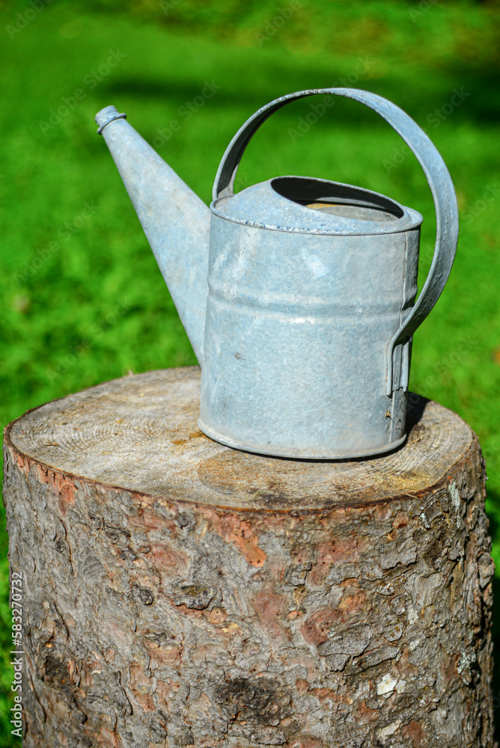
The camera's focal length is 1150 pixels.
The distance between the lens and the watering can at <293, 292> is 94 centimeters.
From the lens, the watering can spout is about 106 centimeters away.
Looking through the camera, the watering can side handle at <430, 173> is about 90 centimeters away.
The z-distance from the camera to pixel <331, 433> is 97 centimeters.
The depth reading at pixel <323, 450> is 98 centimeters.
